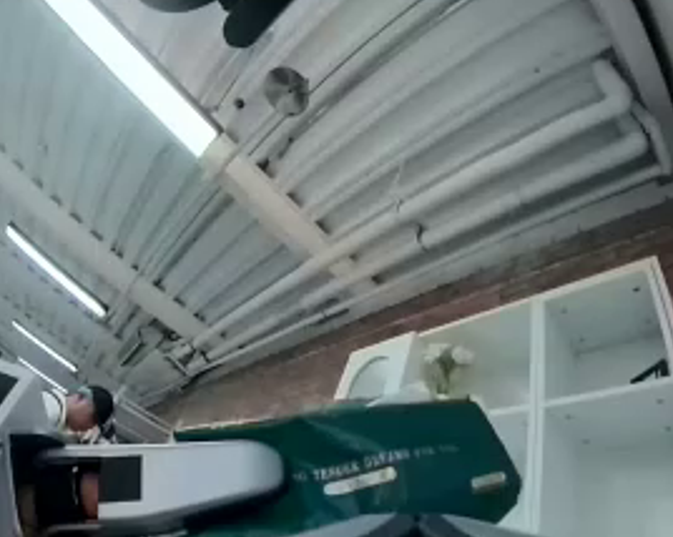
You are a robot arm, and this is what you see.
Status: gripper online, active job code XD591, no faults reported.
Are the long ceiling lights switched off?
No, they are lit.

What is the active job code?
XD591

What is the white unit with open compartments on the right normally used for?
Storing or displaying things

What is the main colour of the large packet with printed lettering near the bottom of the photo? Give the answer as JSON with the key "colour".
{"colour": "green"}

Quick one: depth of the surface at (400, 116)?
The depth is 1.74 m.

